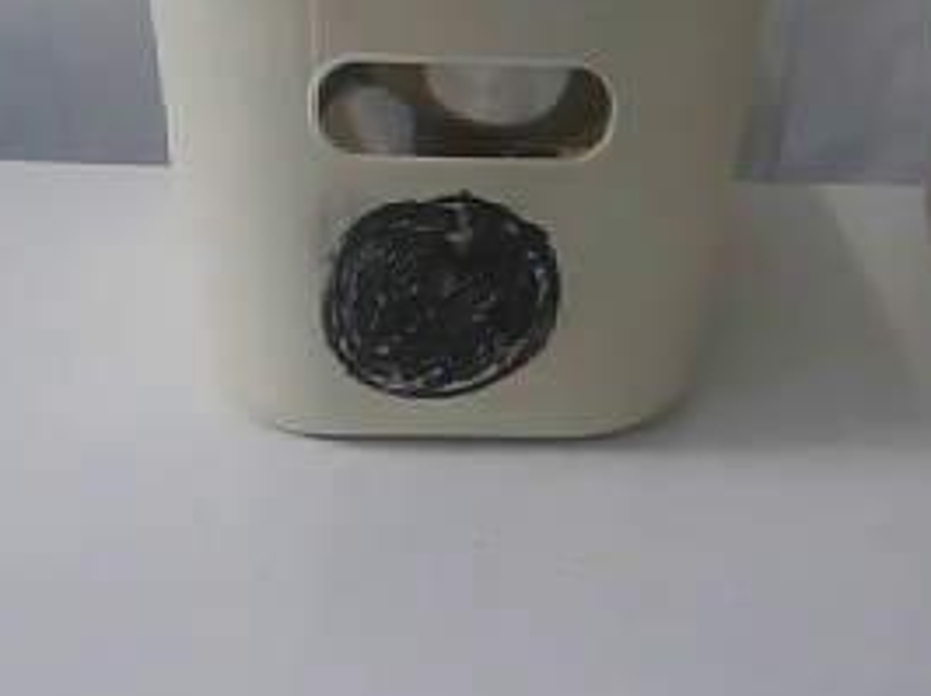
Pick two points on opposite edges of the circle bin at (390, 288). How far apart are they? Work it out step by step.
True span ≈ 15.7 cm
Opposite edges: (169, 131), (743, 131)
Span in the image = 743 - 169 = 574 px
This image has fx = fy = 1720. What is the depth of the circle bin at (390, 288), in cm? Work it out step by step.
Distance = focal length · true span / span in the image = 1720 · 15.7 / 574 = 47.0 cm
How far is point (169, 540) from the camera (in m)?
0.470
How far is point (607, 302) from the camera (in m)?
0.486
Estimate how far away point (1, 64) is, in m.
0.750
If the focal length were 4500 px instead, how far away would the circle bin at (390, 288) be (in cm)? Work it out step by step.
Distance = focal length · true span / span in the image = 4500 · 15.7 / 574 = 123.1 cm
